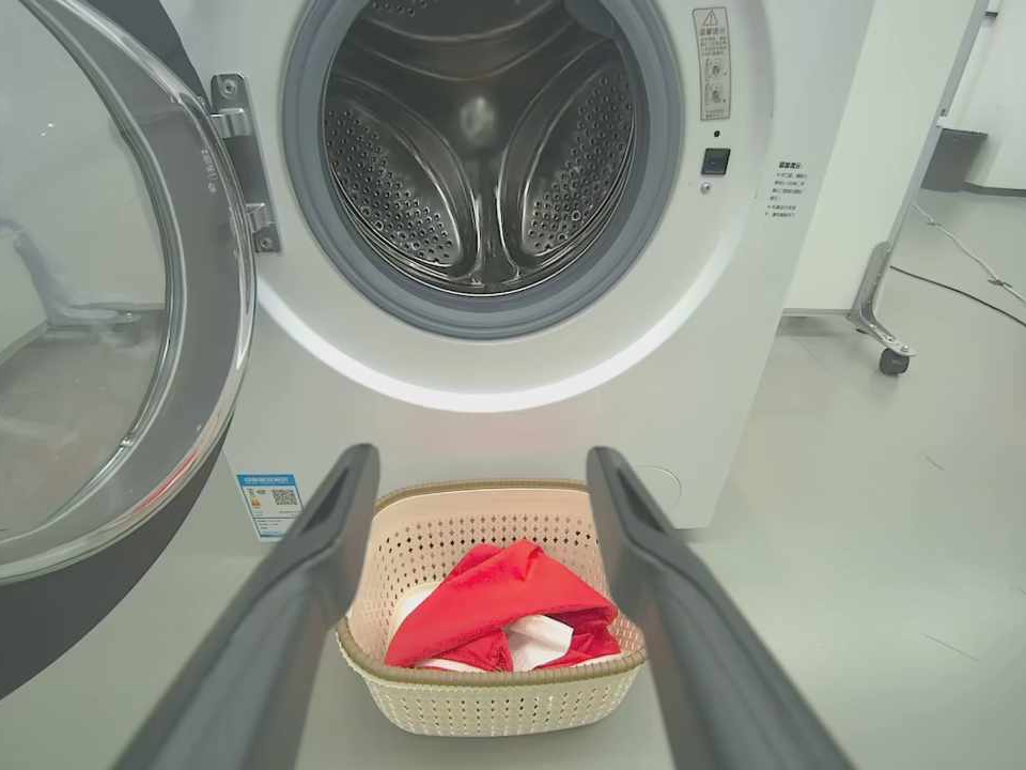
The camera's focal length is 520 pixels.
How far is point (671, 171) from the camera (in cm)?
43.1
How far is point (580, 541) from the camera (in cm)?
57.3
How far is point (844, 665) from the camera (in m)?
0.532
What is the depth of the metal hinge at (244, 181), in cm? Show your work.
Physical size ≈ 13.9 cm
Opposite edges: (223, 73), (259, 252)
Size in pixels = sqrt((259 - 223)^2 + (252 - 73)^2) = 183 px
Depth = focal length * physical size / size in pixels = 520 * 13.9 / 183 = 39.5 cm
